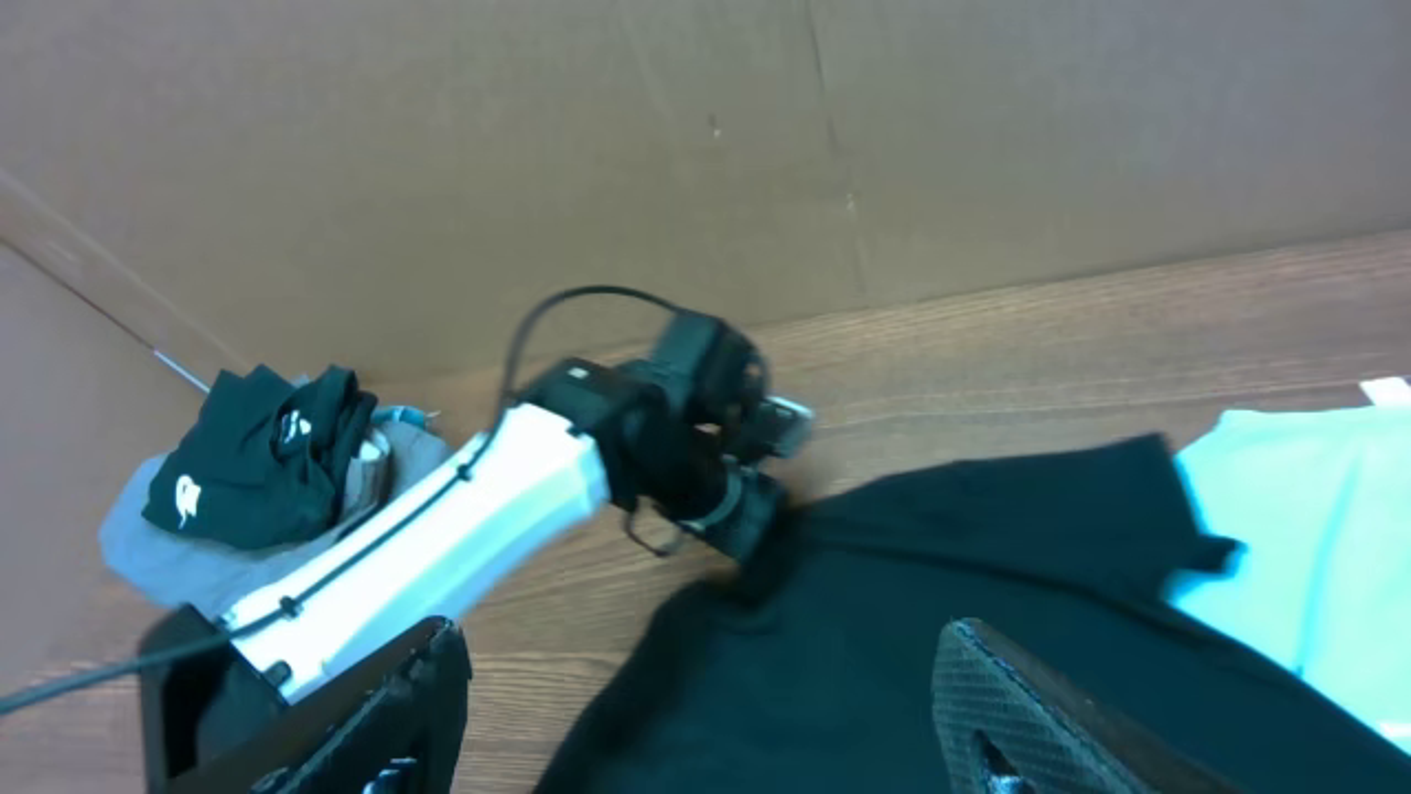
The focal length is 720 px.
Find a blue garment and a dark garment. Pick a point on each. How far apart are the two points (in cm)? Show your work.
Blue garment: at (1295, 475), depth ≈ 52.0 cm
Dark garment: at (248, 484), depth ≈ 67.5 cm
Difference across the image ≈ 86.6 cm
Depth difference = 67.5 - 52.0 = 15.5 cm
Total distance = sqrt(difference across the image^2 + depth difference^2) = sqrt(86.6^2 + 15.5^2) = 88.0 cm
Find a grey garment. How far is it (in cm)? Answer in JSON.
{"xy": [192, 572], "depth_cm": 66.5}
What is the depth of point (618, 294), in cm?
80.0
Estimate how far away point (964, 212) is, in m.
0.675
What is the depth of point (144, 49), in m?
0.611
